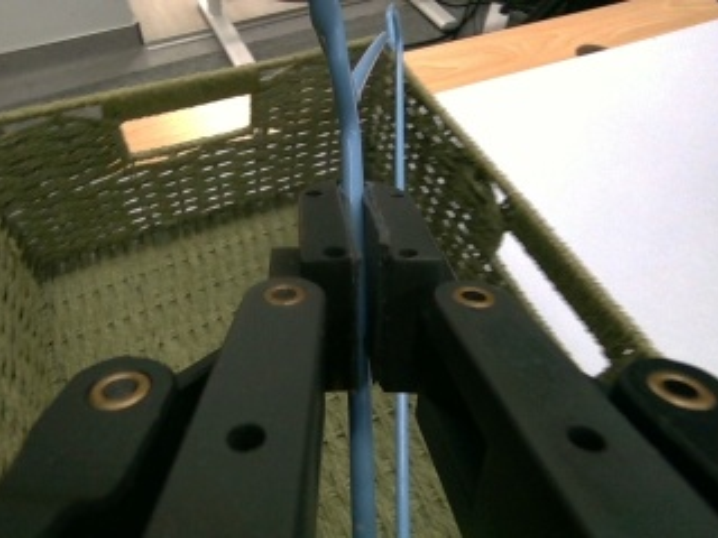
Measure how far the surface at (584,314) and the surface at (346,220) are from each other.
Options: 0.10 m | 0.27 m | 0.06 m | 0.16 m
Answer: 0.16 m
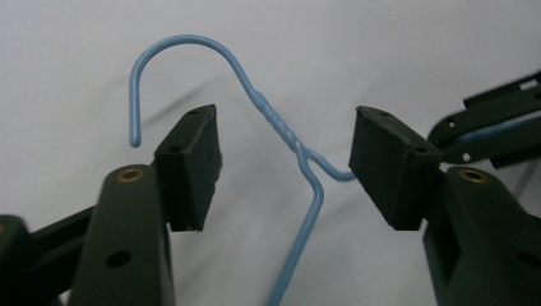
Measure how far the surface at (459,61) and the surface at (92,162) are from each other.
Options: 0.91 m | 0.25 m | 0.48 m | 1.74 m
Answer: 0.25 m
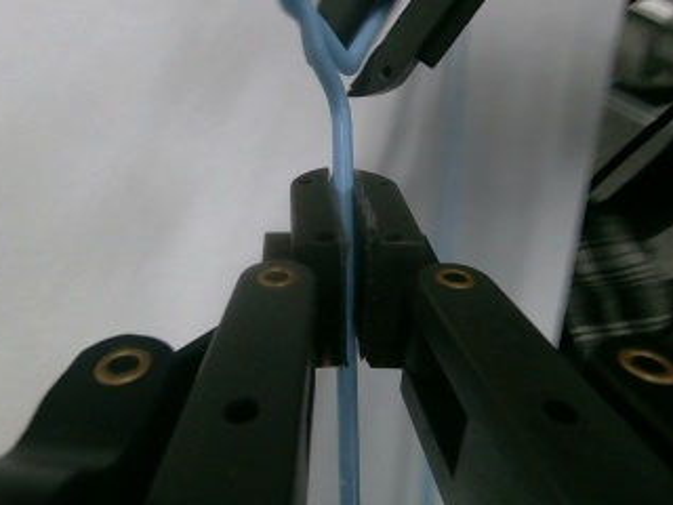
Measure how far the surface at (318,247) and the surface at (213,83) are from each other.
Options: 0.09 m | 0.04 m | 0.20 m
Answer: 0.20 m
